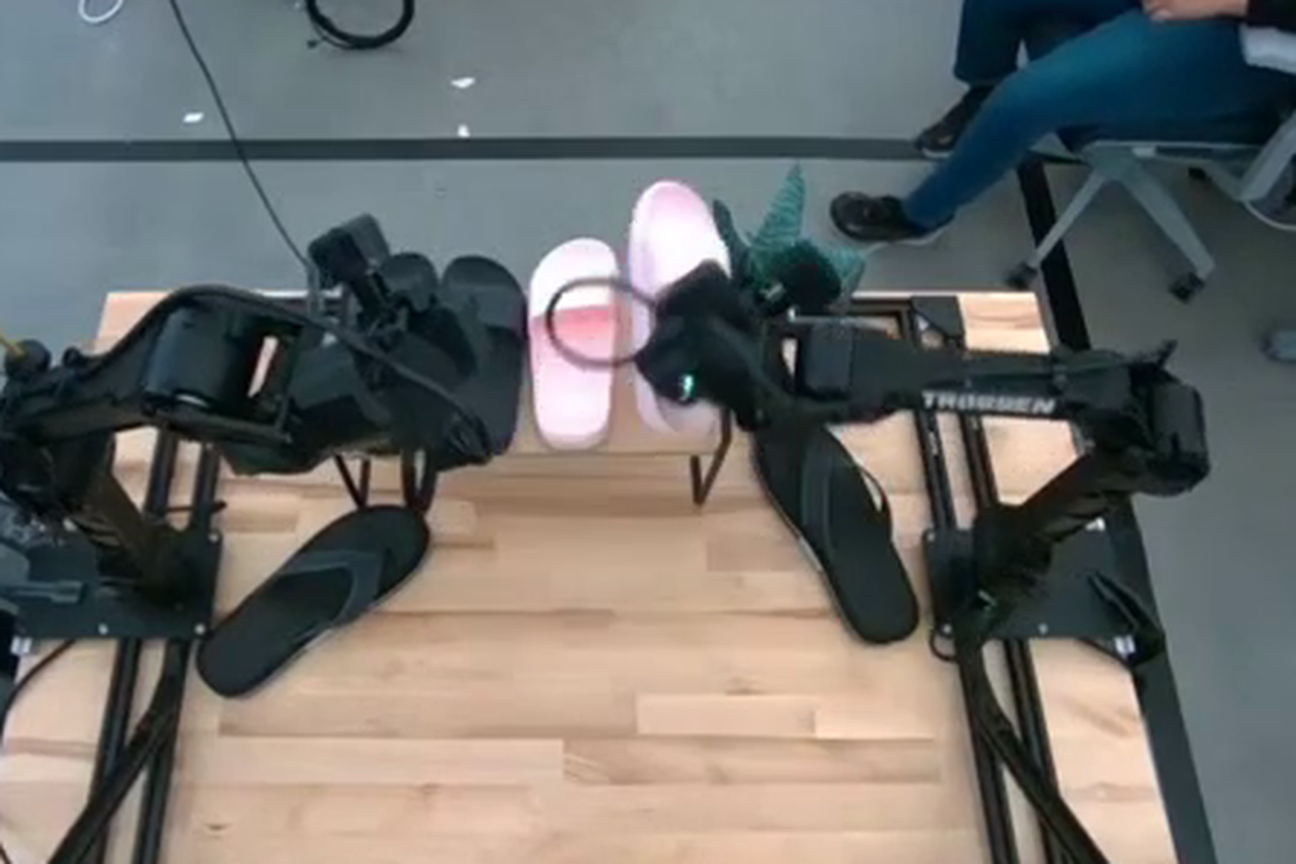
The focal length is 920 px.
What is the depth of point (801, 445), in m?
0.743
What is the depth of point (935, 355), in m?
0.678
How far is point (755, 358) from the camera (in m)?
0.703
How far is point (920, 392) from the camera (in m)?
0.667
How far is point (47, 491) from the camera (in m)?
0.641
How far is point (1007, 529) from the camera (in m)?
0.893
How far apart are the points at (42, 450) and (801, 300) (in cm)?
59.5
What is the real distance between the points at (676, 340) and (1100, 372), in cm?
29.7
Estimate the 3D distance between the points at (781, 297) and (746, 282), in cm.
3.4
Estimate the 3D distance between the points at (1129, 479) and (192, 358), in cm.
64.7
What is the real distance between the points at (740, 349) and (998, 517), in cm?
39.0
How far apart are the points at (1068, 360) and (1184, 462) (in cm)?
11.6
